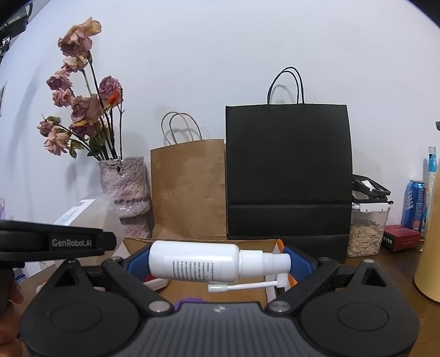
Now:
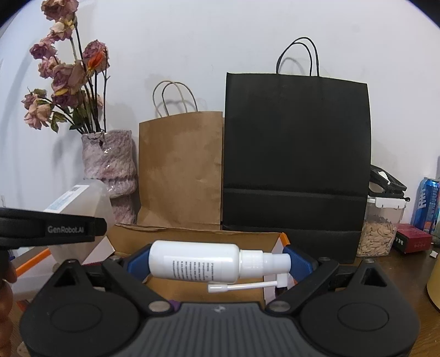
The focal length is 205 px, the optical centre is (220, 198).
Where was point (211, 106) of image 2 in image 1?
[213, 133]
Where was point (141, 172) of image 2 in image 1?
[154, 193]
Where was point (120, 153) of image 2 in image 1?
[135, 177]
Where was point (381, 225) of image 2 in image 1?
[368, 228]
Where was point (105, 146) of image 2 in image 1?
[122, 171]
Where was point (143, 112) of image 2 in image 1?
[153, 140]
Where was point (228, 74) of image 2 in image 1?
[227, 107]
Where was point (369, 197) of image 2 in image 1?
[353, 204]
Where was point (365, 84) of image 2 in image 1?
[344, 105]
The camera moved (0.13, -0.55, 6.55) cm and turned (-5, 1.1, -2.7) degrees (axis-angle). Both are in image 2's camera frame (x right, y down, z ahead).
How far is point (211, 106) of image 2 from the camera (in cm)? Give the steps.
In image 1: (213, 133)
Lens distortion: too large to triangulate
Depth ≈ 41.5 cm
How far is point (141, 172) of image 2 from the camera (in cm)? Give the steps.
In image 1: (154, 193)
Lens distortion: too large to triangulate
Depth ≈ 44.0 cm
